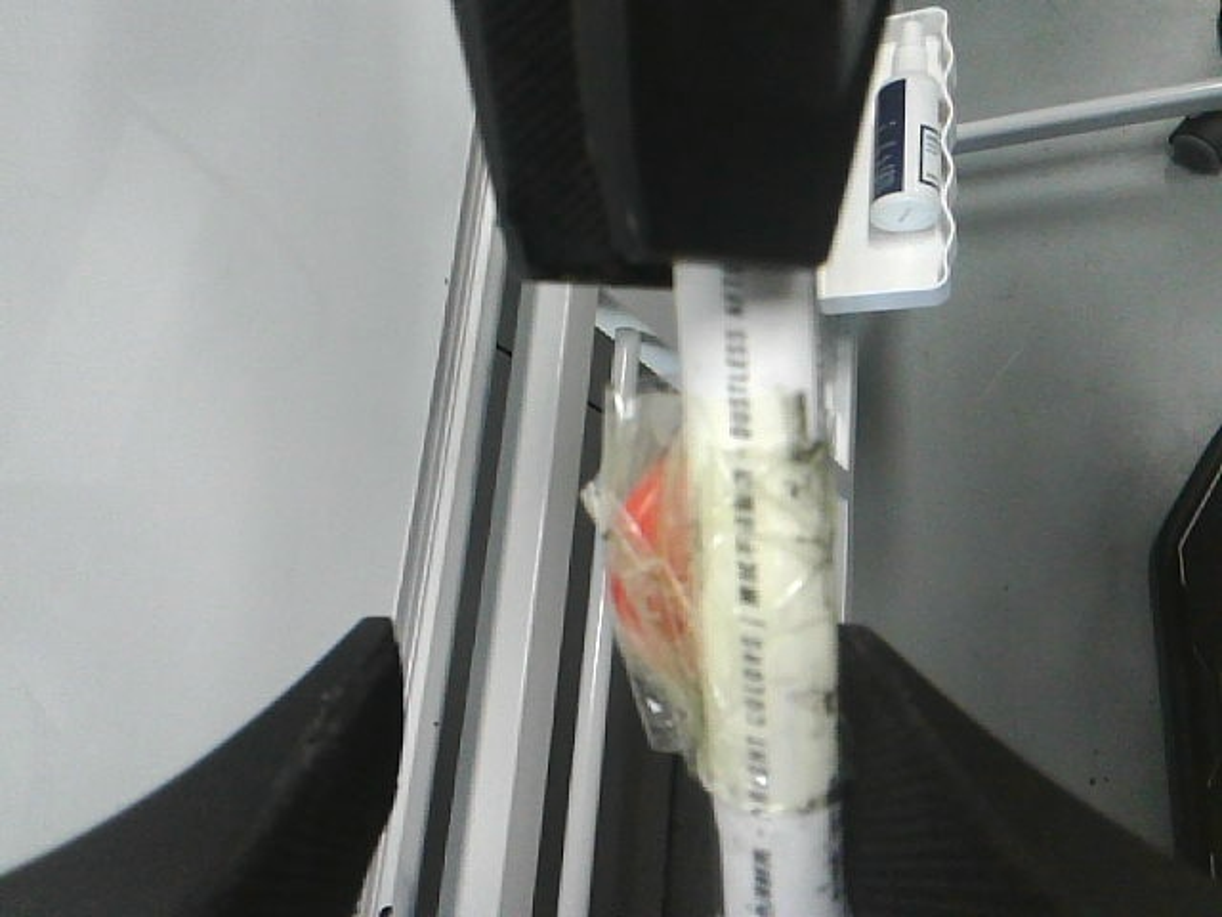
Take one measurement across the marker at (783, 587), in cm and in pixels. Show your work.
Actual span ≈ 1.4 cm
Edge pixels: (698, 592), (831, 585)
Span in the image = √((831 - 698)² + (592 - 585)²) = 133 px
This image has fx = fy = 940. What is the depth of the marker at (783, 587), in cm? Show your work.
Depth = focal length · actual span / span in the image = 940 · 1.4 / 133 = 9.9 cm
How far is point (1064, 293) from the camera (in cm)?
98.2
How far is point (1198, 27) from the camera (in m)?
1.002
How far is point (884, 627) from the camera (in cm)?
96.1
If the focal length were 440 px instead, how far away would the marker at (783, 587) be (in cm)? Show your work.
Depth = focal length · actual span / span in the image = 440 · 1.4 / 133 = 4.6 cm
